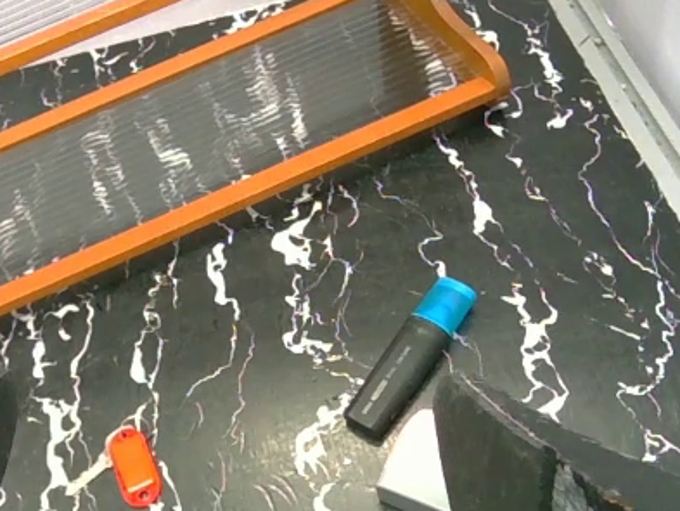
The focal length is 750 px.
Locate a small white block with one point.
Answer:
(426, 468)

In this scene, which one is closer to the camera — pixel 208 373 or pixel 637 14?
pixel 208 373

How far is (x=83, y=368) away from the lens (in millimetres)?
465

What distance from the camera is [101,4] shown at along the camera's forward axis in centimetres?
45.1

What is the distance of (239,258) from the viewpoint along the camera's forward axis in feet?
1.661

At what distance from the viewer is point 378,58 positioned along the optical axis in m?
0.594

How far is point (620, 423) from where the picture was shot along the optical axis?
0.403m

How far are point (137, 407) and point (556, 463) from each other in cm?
38.4

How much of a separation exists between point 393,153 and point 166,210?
0.169 m

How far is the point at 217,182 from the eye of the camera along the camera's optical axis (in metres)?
0.551

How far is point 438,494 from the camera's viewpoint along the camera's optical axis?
1.203ft

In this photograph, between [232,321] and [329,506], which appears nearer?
[329,506]

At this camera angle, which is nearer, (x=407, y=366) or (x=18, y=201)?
(x=407, y=366)

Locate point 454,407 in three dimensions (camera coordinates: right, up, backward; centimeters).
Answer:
(2.0, -2.8, -13.7)

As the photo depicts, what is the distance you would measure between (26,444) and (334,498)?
0.193 metres

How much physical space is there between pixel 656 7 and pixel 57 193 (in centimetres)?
46.3

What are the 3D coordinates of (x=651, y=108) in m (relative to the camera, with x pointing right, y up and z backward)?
(0.213, 0.100, -0.547)

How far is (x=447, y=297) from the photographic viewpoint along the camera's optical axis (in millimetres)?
445

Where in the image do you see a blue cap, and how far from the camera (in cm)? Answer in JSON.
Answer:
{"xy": [447, 304], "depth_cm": 44.3}
